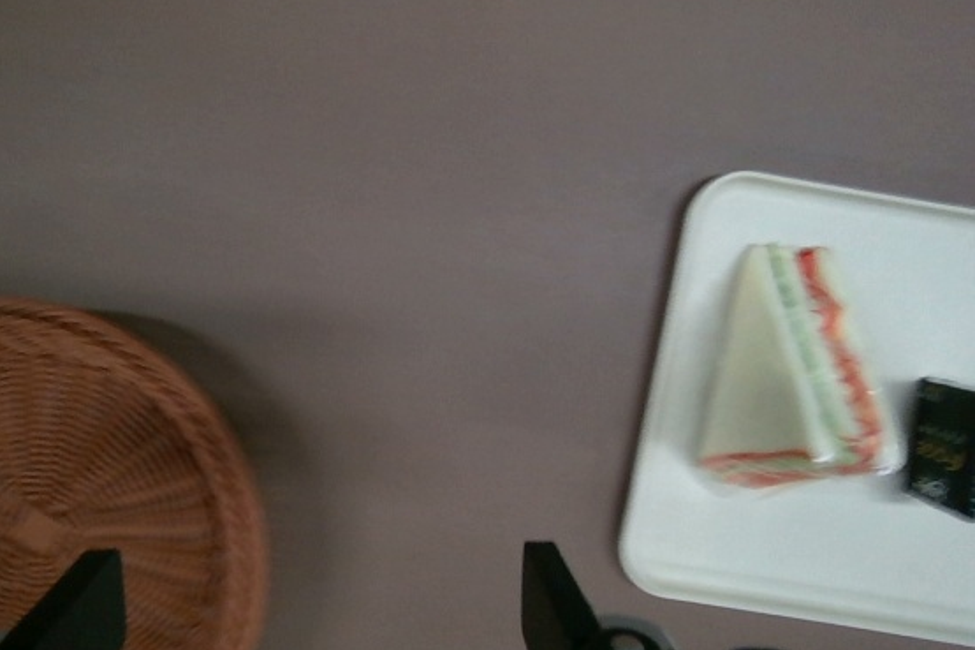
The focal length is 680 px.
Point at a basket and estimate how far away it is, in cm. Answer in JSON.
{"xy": [21, 437], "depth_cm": 41.9}
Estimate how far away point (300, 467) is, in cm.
43.0
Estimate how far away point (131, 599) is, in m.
0.427
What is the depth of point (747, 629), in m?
0.438
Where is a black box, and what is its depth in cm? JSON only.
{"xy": [942, 443], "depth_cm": 39.3}
